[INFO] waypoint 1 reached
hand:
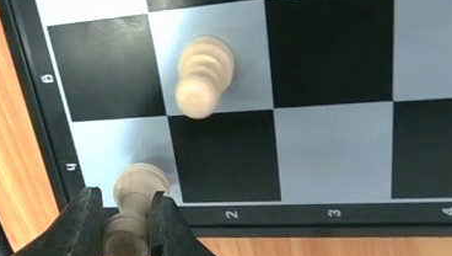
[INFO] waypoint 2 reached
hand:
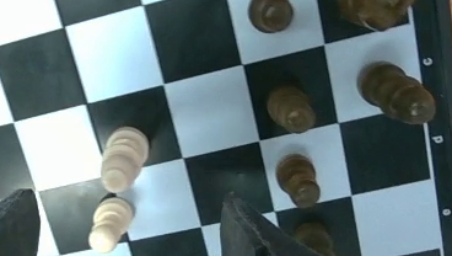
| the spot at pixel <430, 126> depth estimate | 8.6 inches |
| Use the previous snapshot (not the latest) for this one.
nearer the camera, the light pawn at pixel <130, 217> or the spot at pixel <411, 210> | The light pawn at pixel <130, 217> |
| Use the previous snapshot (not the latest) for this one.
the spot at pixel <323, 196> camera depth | 6.5 inches |
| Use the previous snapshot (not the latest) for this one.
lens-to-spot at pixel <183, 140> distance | 6.4 inches |
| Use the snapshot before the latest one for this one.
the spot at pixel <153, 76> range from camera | 6.1 inches |
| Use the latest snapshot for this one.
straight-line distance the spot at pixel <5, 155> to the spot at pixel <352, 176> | 5.7 inches |
